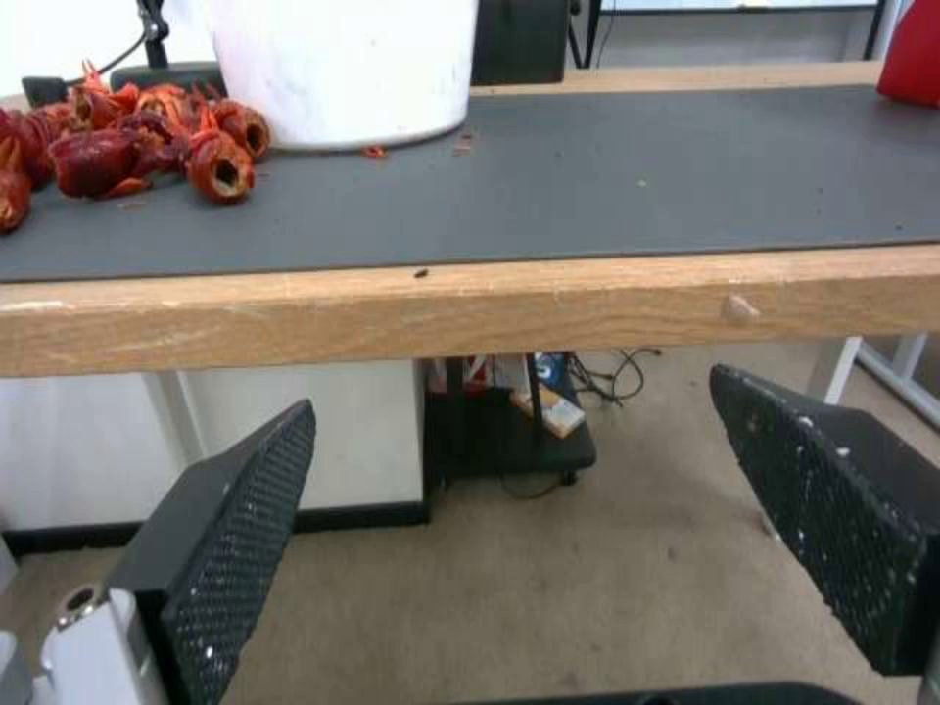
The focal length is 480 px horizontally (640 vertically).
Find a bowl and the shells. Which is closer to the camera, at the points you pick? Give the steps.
Bowl: at (344, 70), depth ≈ 30.9 cm
Shells: at (128, 147), depth ≈ 27.0 cm
Comparison: 27.0 < 30.9
Answer: shells
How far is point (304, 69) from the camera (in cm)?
30.6
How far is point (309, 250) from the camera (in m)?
0.205
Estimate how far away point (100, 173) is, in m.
0.262
